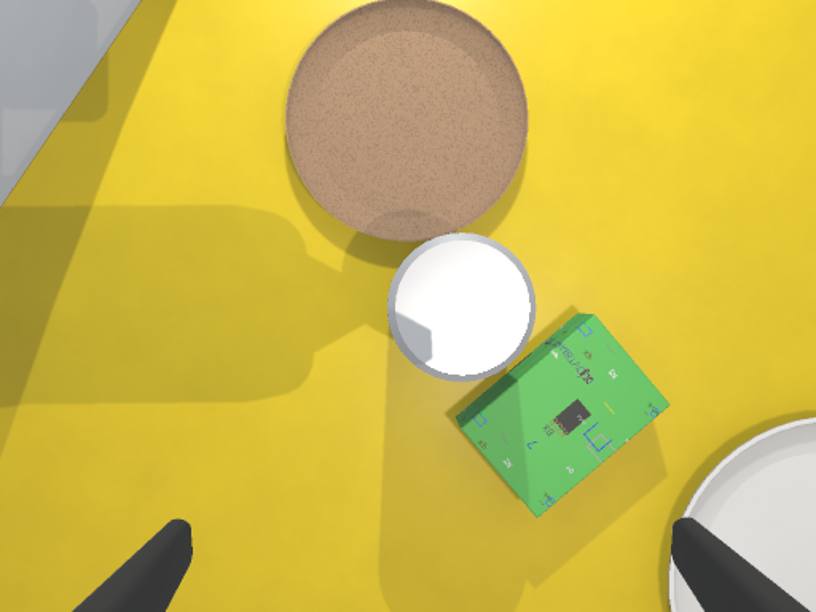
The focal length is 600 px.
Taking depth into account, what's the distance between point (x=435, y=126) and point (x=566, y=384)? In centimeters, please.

18.7

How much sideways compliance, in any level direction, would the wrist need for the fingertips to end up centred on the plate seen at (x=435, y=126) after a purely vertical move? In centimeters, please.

16.5

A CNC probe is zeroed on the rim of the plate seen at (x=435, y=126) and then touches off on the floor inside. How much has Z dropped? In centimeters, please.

1.2

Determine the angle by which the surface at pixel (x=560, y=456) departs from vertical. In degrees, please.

90

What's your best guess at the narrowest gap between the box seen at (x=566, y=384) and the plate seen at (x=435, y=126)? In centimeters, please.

9.1

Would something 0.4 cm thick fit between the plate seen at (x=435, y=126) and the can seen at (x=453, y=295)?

yes

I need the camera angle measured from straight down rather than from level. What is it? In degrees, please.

2

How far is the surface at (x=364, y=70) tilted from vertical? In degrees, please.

90

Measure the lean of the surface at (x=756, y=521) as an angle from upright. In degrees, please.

90

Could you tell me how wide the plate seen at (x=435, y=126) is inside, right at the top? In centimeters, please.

15.5

